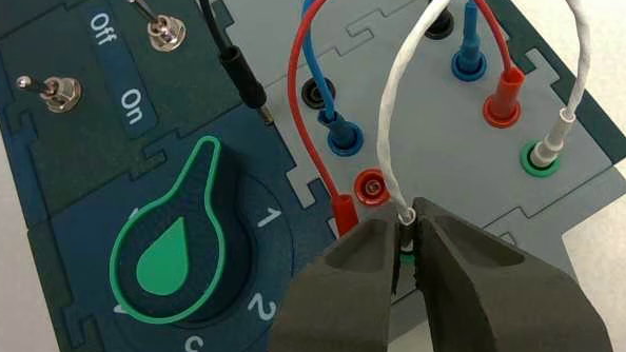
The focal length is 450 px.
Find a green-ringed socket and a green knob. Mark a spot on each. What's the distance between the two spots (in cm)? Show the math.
Green-ringed socket: at (539, 159), depth: about 15.2 cm
Green knob: at (173, 245), depth: about 14.7 cm
Difference in the image plane: about 12.5 cm
Depth difference = 15.2 - 14.7 = 0.5 cm
Distance = sqrt(difference in the image plane^2 + depth difference^2) = sqrt(12.5^2 + 0.5^2) = 12.5 cm
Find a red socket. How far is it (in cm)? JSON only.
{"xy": [373, 189], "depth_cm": 15.9}
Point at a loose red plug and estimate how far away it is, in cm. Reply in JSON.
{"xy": [345, 211], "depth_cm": 15.2}
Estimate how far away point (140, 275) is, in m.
0.15
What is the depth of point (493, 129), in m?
0.16
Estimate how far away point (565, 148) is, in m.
0.16
